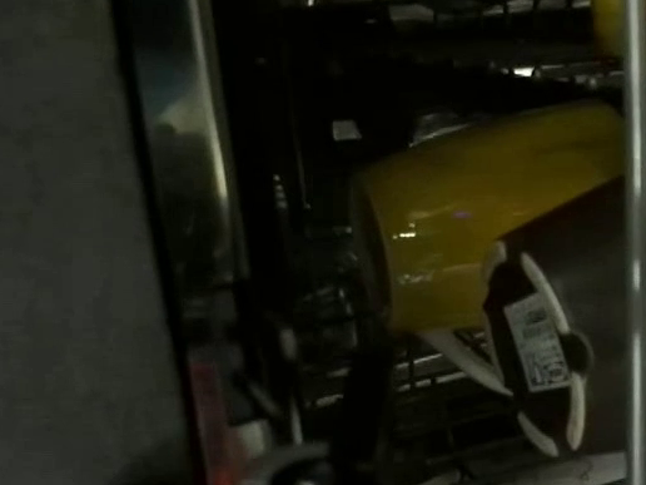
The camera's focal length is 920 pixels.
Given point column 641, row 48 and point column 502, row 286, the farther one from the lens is point column 502, row 286.
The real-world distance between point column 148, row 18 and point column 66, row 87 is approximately 56 millimeters.
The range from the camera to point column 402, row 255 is 339 millimeters.
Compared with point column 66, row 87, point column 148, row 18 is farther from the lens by 53 millimeters.
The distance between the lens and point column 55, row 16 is 102 millimeters.
